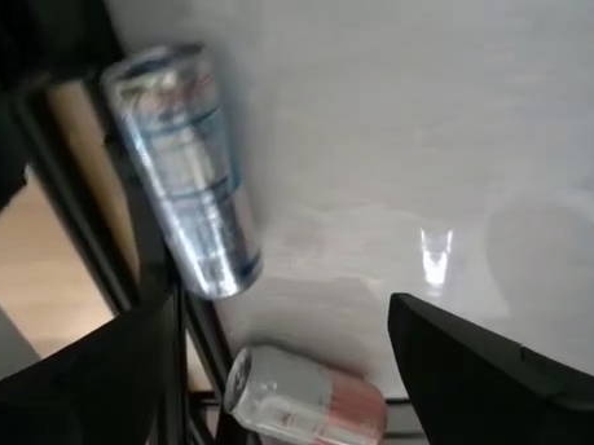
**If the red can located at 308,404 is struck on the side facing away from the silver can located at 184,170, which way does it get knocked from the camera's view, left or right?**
left

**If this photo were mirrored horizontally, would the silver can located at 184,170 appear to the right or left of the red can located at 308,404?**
right

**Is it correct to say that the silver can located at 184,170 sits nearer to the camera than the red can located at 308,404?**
yes

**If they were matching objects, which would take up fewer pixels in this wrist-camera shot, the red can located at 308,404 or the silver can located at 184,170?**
the red can

